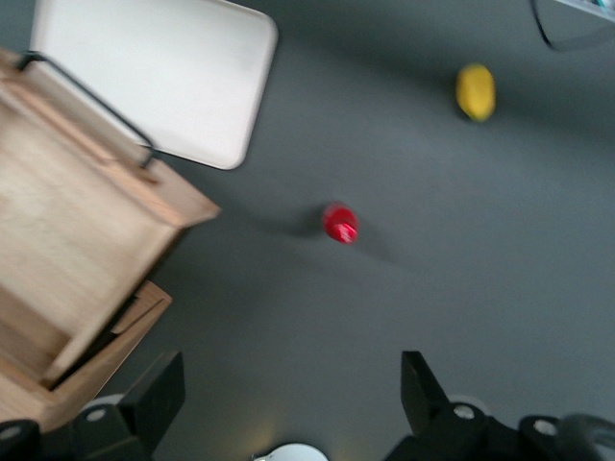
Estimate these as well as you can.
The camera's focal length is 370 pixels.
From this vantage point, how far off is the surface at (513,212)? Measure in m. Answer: From the look of it, the surface at (513,212) is 0.681 metres from the camera.
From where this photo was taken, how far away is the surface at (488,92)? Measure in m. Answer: The photo places the surface at (488,92) at a depth of 0.601 metres.
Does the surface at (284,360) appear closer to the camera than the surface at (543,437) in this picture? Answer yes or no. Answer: no
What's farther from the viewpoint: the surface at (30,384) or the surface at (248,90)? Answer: Of the surface at (30,384) and the surface at (248,90), the one sitting further away is the surface at (248,90).
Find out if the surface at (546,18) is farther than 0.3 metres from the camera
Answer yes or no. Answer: yes
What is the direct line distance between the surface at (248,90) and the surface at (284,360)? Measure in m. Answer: Measured point to point, the surface at (248,90) and the surface at (284,360) are 0.508 metres apart.
